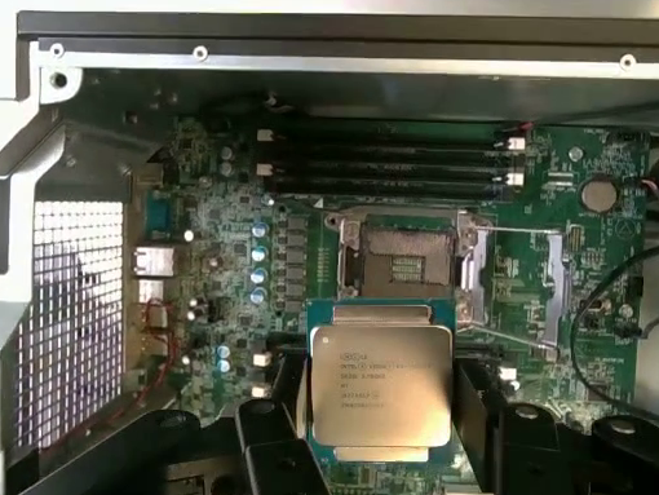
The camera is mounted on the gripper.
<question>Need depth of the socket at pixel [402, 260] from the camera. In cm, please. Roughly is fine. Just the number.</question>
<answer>31</answer>
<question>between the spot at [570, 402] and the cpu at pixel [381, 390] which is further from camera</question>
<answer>spot at [570, 402]</answer>
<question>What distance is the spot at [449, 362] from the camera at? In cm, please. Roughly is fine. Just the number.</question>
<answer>14</answer>
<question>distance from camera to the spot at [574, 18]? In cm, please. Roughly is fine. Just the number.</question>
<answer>15</answer>
